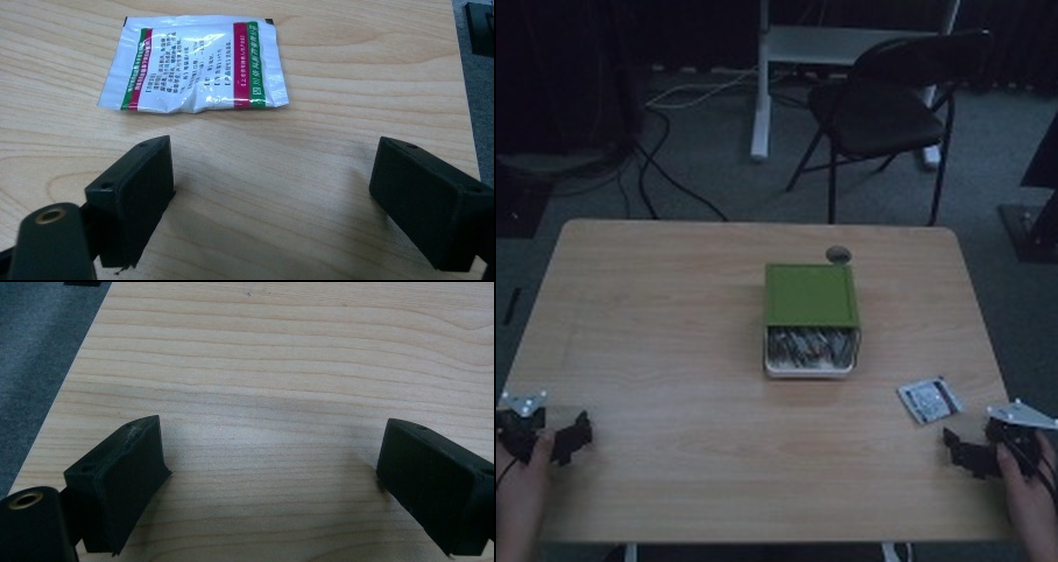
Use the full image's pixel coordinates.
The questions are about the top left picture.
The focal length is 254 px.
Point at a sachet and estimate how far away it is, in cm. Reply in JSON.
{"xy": [195, 65], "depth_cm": 12.3}
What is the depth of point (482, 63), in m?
0.92
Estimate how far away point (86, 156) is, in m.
0.11
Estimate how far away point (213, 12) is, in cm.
15.2
